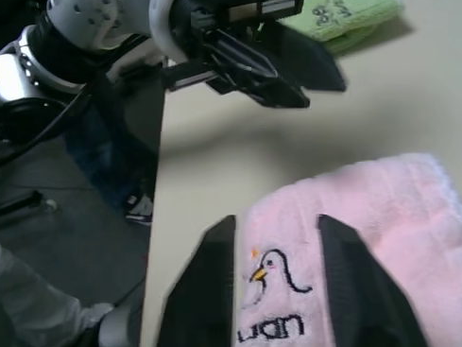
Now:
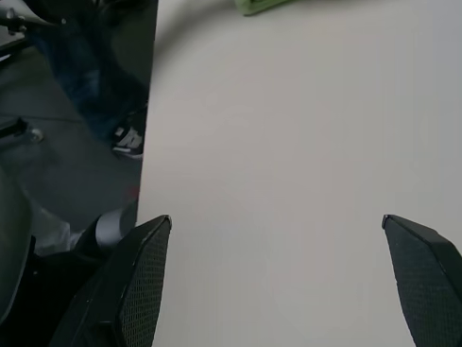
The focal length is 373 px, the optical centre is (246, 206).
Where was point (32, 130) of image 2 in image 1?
[47, 201]
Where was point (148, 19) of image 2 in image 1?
[161, 89]
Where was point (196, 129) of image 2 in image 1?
[211, 212]
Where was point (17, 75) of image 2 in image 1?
[35, 147]
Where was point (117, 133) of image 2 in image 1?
[130, 201]
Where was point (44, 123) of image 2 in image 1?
[59, 193]
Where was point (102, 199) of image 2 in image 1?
[114, 269]
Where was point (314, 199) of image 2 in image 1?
hidden
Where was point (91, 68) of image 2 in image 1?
[103, 139]
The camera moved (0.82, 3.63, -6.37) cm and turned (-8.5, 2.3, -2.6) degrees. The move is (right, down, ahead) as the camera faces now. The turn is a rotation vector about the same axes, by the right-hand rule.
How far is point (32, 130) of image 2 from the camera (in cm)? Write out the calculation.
Same point in image 1: (47, 201)
Lens distortion: small
With the camera's turn undone = (47, 201) rotated by (8.5, -2.3, 2.6) degrees = (26, 135)
Shift in x = 26 - 32 = -6 px, too small to triangulate
Depth by eye: about 173.1 cm
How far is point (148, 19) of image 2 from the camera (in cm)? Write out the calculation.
Same point in image 1: (161, 89)
Lens distortion: small
With the camera's turn undone = (161, 89) rotated by (8.5, -2.3, 2.6) degrees = (146, 19)
Shift in x = 146 - 148 = -2 px, too small to triangulate
Depth by eye: about 192.9 cm
